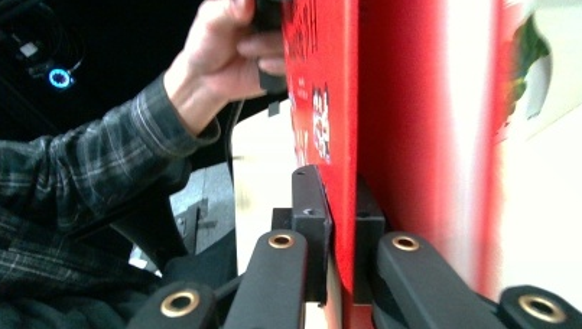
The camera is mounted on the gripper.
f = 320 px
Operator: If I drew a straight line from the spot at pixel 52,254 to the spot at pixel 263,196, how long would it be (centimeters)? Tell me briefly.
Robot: Roughly 25.0 centimeters in a straight line.
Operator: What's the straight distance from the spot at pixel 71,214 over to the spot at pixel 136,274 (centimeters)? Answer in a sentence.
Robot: My estimate is 12.3 centimeters.
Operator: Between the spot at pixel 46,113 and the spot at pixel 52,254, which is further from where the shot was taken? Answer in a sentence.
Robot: That would be the spot at pixel 46,113.
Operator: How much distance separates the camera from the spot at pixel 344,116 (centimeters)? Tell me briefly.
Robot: Approximately 6.4 centimeters.
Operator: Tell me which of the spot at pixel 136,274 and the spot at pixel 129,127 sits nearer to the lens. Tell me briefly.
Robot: Closer: the spot at pixel 129,127
